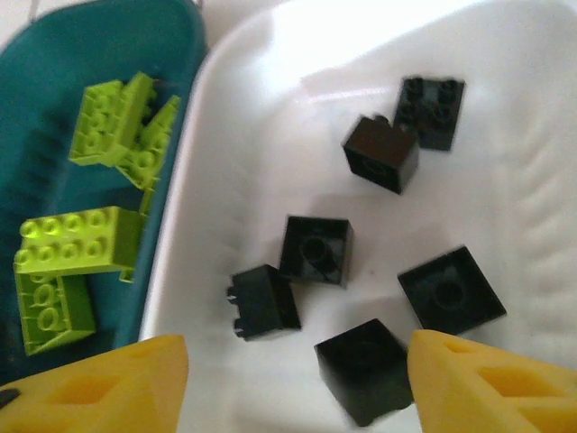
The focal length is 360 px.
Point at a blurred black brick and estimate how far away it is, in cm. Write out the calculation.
Location: (365, 370)
Edge pixels: (348, 331), (387, 413)
Span in the image = √((387 - 348)² + (413 - 331)²) = 91 px
Actual span ≈ 3.5 cm
Distance = focal length · actual span / span in the image = 360 · 3.5 / 91 = 13.8 cm
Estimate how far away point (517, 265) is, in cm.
16.2
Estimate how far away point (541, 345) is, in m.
0.15
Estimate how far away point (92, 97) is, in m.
0.27
